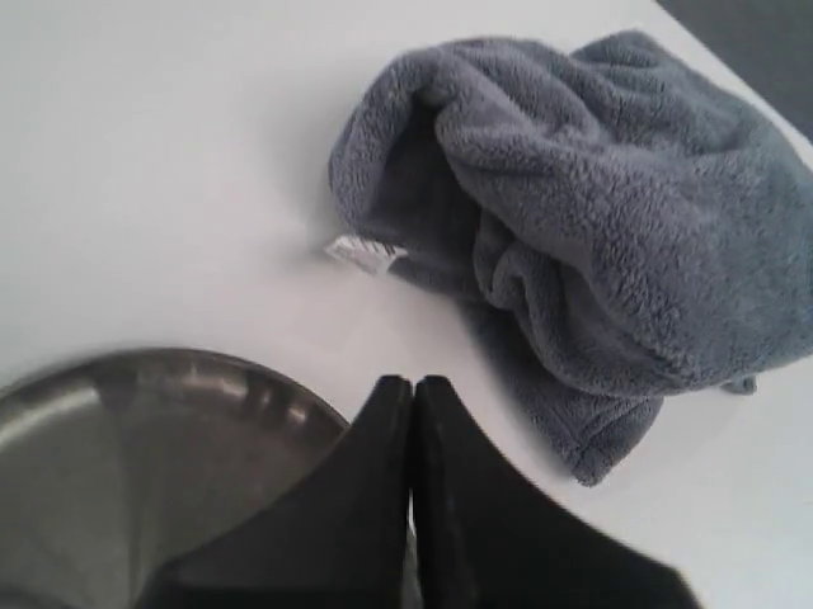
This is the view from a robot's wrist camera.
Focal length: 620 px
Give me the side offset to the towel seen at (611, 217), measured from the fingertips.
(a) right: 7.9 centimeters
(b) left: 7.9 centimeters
(a) right: 7.9 centimeters
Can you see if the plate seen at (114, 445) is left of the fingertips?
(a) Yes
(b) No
(a) Yes
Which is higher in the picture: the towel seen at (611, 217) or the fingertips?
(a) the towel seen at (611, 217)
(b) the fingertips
(a) the towel seen at (611, 217)
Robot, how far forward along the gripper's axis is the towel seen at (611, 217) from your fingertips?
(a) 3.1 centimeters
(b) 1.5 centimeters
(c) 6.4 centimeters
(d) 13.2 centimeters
(d) 13.2 centimeters
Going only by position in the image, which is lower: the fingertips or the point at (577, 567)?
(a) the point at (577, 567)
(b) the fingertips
(a) the point at (577, 567)
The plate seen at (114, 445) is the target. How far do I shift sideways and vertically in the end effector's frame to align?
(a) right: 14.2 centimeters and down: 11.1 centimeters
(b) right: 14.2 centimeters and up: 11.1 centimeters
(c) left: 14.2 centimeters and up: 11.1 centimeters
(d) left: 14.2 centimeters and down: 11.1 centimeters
(d) left: 14.2 centimeters and down: 11.1 centimeters
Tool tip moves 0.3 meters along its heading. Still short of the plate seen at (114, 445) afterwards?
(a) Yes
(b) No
(b) No
